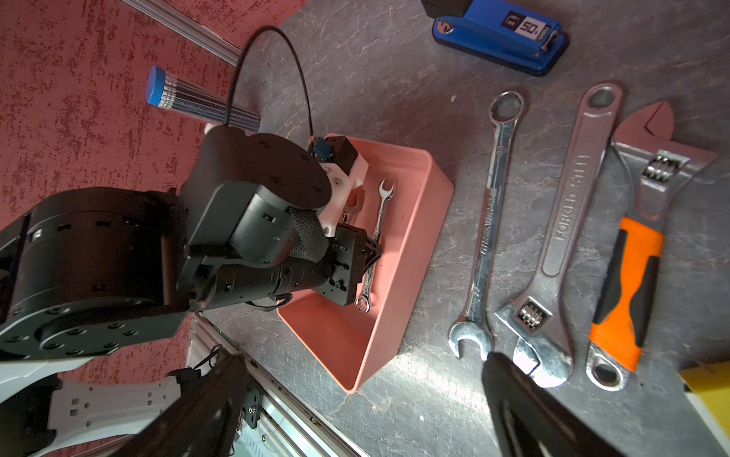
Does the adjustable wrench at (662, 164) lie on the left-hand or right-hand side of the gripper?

right

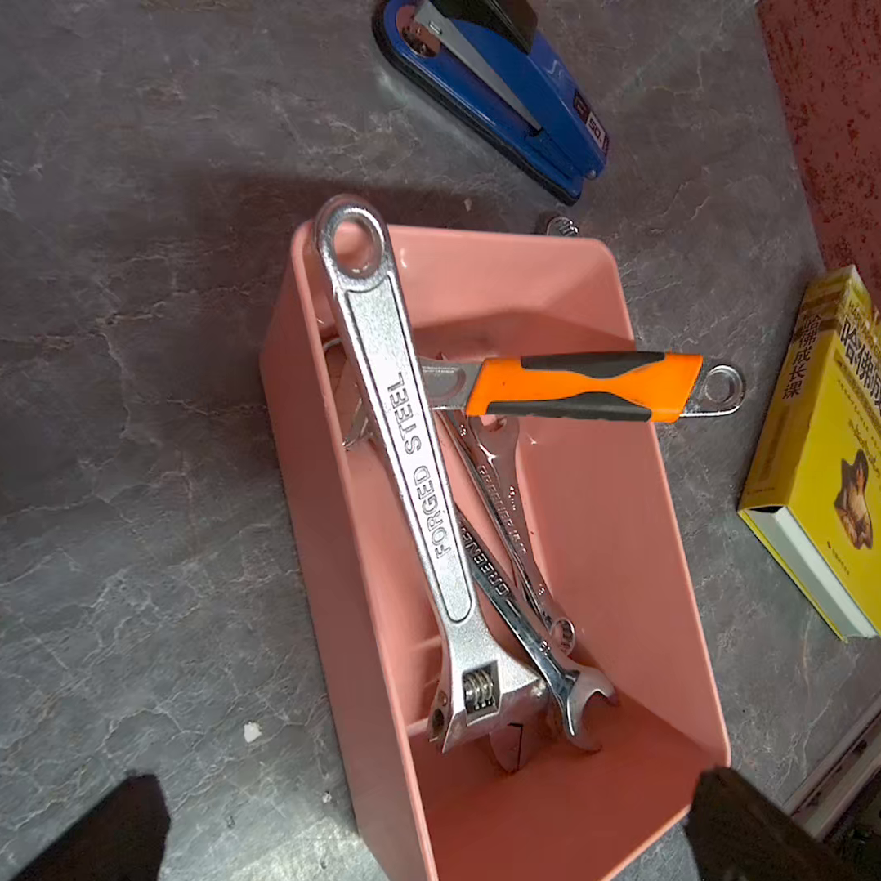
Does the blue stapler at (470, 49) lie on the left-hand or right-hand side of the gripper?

right

